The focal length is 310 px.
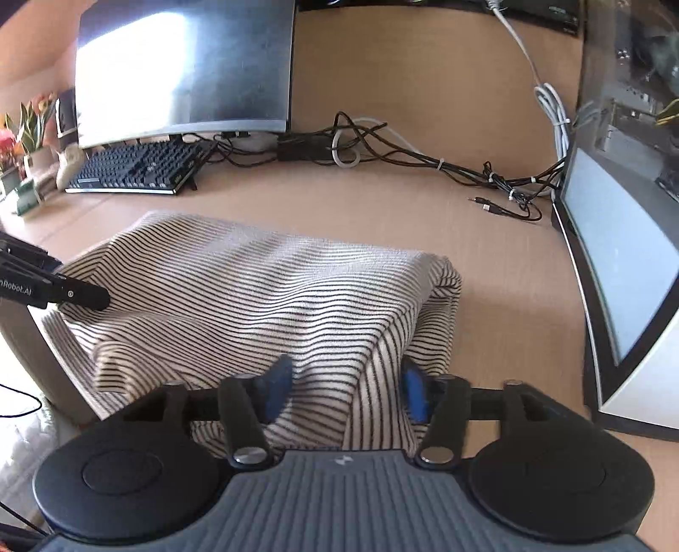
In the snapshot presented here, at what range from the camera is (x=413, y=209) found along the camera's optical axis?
1.302 feet

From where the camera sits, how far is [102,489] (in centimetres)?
4.0

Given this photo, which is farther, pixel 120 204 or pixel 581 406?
pixel 120 204

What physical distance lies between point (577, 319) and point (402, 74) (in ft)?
1.468

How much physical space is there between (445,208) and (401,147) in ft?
0.537

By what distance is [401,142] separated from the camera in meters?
0.495

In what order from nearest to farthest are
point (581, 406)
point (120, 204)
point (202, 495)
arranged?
point (202, 495) < point (581, 406) < point (120, 204)

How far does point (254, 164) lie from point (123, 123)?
0.349m

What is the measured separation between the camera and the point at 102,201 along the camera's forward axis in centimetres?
46.4

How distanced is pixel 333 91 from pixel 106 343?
0.540 metres

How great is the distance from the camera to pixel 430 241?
0.338 metres

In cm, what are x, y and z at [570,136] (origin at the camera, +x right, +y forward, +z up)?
(33.3, 34.5, 23.8)

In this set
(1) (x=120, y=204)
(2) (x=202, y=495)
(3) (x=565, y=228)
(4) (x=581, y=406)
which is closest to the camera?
(2) (x=202, y=495)

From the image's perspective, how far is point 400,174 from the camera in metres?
0.489

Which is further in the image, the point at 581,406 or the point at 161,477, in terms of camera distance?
the point at 581,406

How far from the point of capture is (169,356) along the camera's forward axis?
0.162 m

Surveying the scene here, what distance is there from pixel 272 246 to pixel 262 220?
0.492ft

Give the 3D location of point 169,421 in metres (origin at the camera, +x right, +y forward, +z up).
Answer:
(-0.045, 0.069, -0.031)

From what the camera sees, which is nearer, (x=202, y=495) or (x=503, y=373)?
(x=202, y=495)

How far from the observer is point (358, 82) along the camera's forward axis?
0.468 m

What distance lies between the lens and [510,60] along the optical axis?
1.111 ft

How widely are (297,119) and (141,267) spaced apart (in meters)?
0.482

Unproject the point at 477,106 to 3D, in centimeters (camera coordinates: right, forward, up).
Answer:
(20.9, 41.4, 30.2)
